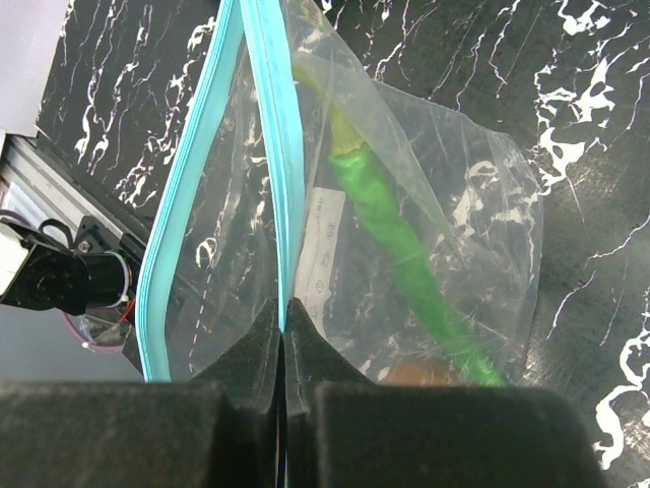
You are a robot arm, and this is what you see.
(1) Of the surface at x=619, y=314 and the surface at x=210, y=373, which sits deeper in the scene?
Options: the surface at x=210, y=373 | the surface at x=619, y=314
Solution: the surface at x=619, y=314
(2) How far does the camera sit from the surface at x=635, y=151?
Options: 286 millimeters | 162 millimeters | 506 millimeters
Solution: 286 millimeters
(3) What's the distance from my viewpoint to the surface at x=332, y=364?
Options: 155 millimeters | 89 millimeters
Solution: 89 millimeters
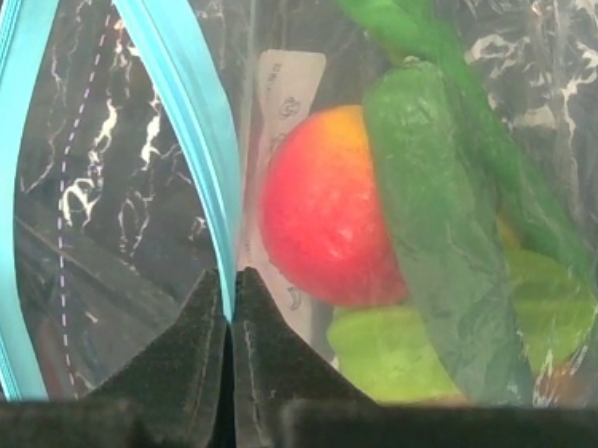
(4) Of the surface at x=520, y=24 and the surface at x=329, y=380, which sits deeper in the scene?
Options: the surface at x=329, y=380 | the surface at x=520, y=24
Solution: the surface at x=520, y=24
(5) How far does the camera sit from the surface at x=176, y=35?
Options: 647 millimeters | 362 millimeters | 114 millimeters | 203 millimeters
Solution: 114 millimeters
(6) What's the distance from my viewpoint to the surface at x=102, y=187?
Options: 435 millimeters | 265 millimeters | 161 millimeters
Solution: 435 millimeters
